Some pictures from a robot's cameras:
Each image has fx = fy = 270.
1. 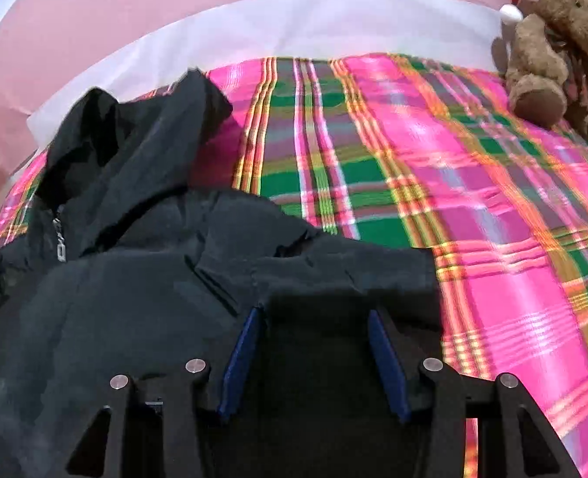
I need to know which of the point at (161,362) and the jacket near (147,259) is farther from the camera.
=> the jacket near (147,259)
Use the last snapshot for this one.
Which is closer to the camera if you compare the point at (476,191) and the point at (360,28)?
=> the point at (476,191)
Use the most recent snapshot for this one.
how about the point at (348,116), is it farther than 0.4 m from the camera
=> no
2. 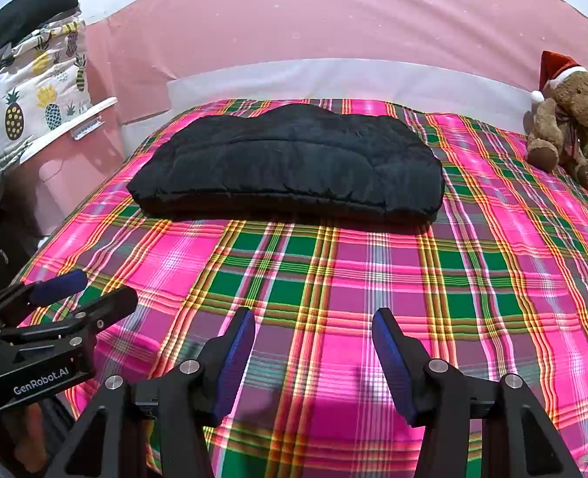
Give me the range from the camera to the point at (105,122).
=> 0.637 m
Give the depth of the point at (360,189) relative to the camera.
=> 0.326 m
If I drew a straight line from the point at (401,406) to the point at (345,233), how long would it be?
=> 0.303 m
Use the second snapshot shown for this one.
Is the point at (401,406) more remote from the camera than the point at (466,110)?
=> no
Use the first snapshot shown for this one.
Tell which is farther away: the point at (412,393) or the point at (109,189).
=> the point at (109,189)
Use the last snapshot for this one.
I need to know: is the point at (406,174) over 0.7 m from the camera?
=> no
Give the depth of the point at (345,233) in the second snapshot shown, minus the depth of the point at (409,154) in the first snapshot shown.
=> 0.120 m
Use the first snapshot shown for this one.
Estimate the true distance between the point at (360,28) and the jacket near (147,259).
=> 0.572 m
